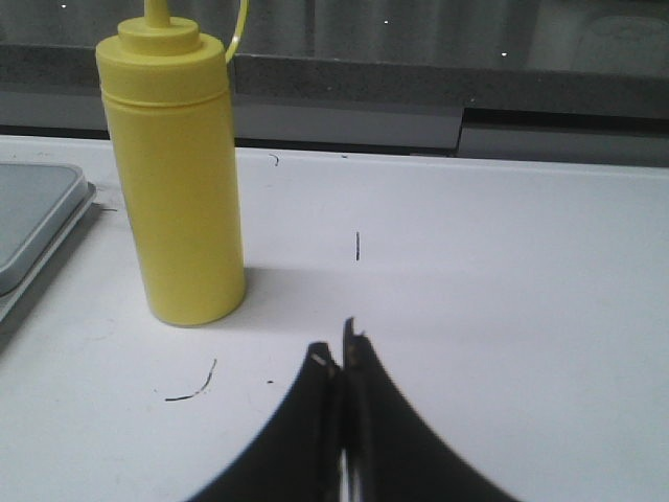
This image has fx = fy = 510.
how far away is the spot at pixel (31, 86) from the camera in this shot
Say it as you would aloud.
Twenty inches.
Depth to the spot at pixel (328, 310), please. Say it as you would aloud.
Fourteen inches.
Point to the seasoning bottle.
(179, 172)
